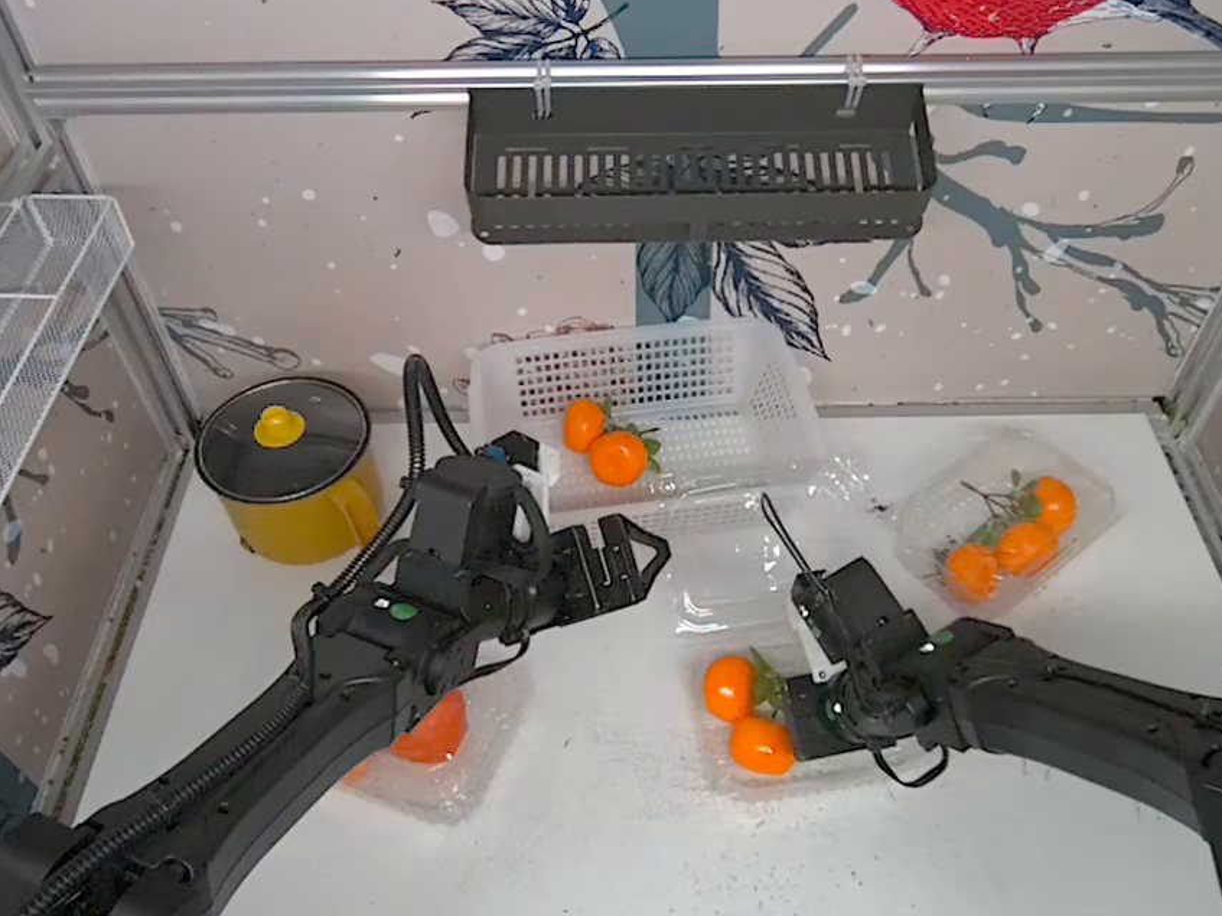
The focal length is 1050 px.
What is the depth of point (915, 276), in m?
1.150
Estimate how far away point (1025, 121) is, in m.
1.009
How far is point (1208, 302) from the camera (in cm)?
116.6
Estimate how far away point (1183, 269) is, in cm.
113.2
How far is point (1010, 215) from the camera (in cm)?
109.1
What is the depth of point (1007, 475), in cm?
112.6
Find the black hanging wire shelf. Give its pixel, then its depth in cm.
(543, 170), 95.5 cm
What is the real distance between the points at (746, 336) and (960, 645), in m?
0.584
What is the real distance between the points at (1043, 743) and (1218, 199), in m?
0.743
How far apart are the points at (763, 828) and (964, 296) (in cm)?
63.0
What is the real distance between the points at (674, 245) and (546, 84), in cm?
25.1
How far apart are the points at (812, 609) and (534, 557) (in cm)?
20.5
